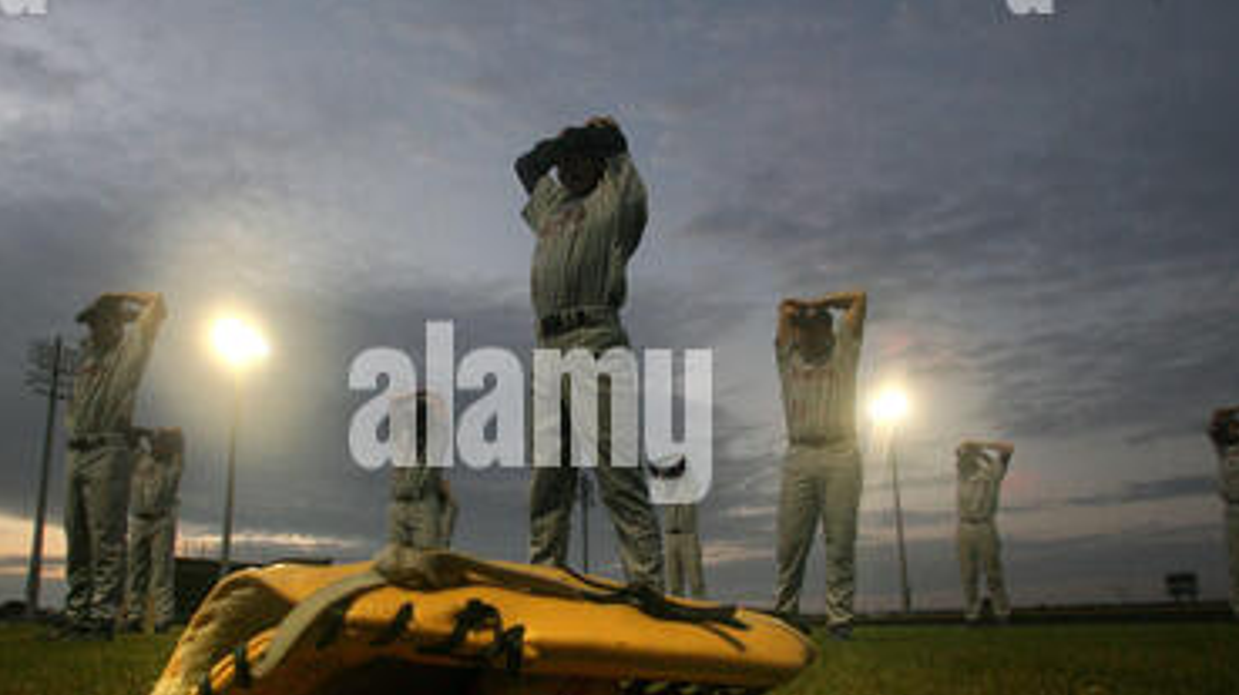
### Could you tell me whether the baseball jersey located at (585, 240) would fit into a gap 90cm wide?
yes

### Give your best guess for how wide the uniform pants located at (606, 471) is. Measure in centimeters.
roughly 40.4cm

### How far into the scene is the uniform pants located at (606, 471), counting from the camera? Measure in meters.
roughly 3.383m

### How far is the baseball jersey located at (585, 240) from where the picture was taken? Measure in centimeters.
roughly 344.9cm

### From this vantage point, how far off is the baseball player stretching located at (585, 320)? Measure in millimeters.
roughly 3434mm

